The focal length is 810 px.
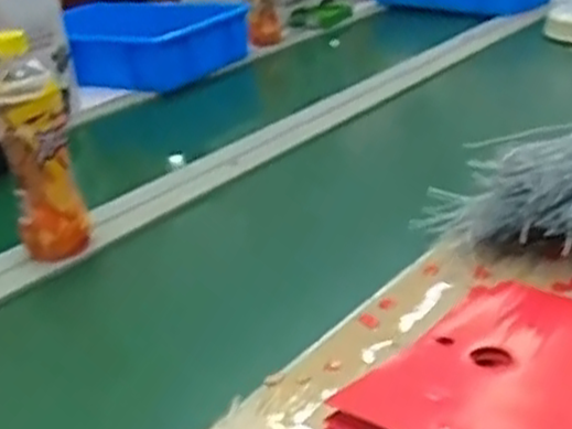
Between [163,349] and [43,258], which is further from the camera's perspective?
[163,349]

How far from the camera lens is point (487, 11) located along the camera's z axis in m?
1.697

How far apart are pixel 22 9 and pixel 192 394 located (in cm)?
61.6

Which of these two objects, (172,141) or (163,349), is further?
(172,141)

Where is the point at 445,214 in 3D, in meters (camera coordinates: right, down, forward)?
(0.147, 0.000, 0.735)

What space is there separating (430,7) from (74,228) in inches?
47.75

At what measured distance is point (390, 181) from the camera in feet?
5.281

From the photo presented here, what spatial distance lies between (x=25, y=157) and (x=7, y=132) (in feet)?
0.092

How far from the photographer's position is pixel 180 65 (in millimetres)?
1427

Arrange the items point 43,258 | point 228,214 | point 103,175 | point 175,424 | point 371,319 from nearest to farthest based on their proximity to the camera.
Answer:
1. point 371,319
2. point 43,258
3. point 175,424
4. point 228,214
5. point 103,175

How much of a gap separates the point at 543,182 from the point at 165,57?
881mm

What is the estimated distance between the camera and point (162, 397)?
1.035m

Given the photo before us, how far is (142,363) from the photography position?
40.14 inches

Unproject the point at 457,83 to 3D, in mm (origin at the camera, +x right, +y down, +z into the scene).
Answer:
(341, -260, 1589)

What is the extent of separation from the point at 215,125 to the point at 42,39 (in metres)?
0.313

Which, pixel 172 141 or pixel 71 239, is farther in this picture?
pixel 172 141

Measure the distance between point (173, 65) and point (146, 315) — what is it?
54.7 centimetres

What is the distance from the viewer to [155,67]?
4.632 feet

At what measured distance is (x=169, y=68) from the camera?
142.4 cm

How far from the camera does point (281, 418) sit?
1.746 ft

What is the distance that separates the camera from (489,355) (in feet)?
1.775

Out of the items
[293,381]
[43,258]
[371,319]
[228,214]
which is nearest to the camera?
[293,381]

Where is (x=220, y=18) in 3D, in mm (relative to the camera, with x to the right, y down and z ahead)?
(-118, -357, 1475)
